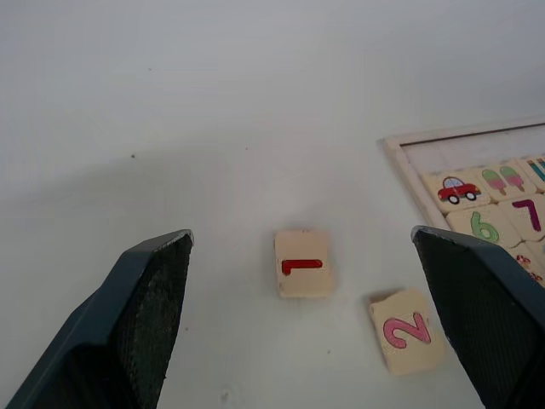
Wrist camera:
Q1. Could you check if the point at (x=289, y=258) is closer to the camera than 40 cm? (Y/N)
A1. Y

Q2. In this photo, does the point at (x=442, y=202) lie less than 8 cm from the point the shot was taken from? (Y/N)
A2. N

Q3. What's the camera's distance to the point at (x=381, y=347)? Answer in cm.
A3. 15.1 cm

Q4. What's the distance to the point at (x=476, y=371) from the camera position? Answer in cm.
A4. 7.2 cm

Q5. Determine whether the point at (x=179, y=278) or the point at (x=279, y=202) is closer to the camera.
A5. The point at (x=179, y=278)

